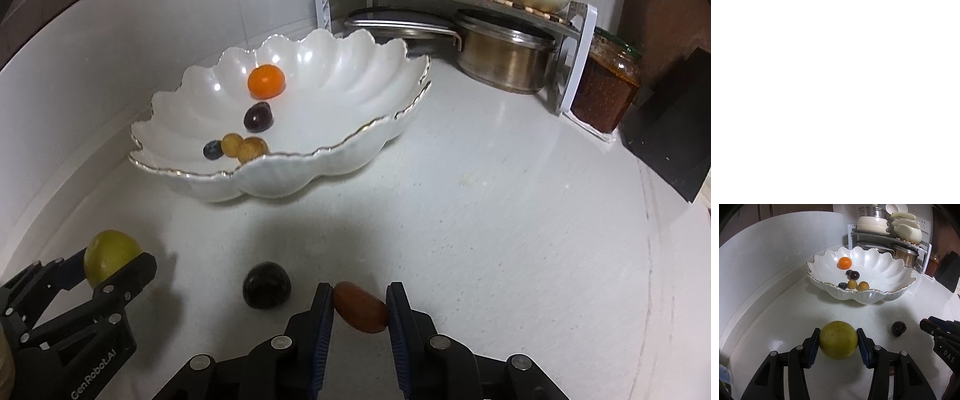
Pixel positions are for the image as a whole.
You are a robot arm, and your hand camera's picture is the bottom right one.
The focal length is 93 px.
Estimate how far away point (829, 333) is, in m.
0.090
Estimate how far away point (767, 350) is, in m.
0.132
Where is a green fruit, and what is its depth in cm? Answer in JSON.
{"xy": [838, 339], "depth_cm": 8.6}
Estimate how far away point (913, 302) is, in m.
0.188
